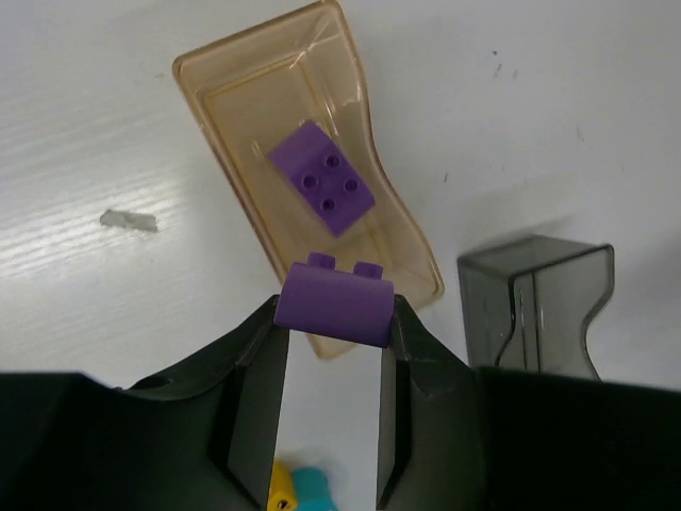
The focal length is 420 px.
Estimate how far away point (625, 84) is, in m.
0.316
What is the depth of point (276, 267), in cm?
27.0
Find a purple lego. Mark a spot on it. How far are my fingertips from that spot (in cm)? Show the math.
Where the fingertips would meet: at (323, 306), depth ≈ 14.9 cm
Purple lego: at (309, 157), depth ≈ 23.3 cm
Ahead = object depth - fingertip depth = 23.3 - 14.9 = 8.4 cm
Right of the fingertips ≈ -1.1 cm
Down from the fingertips ≈ -7.4 cm
Distance = √(ahead² + right² + down²) = √(8.4² + (-1.1)² + (-7.4)²) = 11.2 cm
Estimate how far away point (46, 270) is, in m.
0.233
